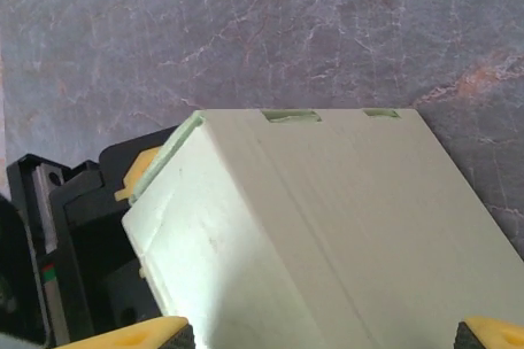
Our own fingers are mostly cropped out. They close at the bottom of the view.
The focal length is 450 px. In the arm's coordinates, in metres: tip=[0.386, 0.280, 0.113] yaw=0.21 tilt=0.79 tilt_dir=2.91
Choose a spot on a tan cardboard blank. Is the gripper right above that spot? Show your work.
Tan cardboard blank: pixel (325, 250)
Spot straight below the gripper: (323, 336)
Error right in the image ≈ -0.004 m
Error up in the image ≈ 0.017 m
Image right, in the arm's axes = (cos(yaw), sin(yaw)) = (cos(0.21), sin(0.21)) = (0.978, 0.208)
Image up, in the arm's axes = (-sin(yaw), cos(yaw)) = (-0.208, 0.978)
Move = error right × image right + error up × image up = -0.004 × (0.978, 0.208) + 0.017 × (-0.208, 0.978) = (-0.007, 0.016) m
New position = tip + move = (0.386, 0.280) + (-0.007, 0.016) = (0.379, 0.296) m
Length of the move = √((-0.007)² + 0.016²) = 0.017 m
Lined up (within 0.02 m)? 0.017 < 0.02, so yes
